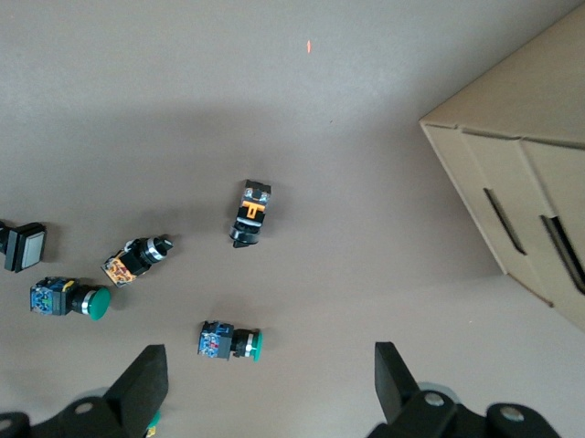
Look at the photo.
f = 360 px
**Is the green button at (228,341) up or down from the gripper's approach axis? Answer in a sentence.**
To aim directly at the green button at (228,341), the end effector must shift, in its own frame, down.

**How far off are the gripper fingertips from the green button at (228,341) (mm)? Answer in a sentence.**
Measured from the fingertips, the green button at (228,341) is 302 mm away.

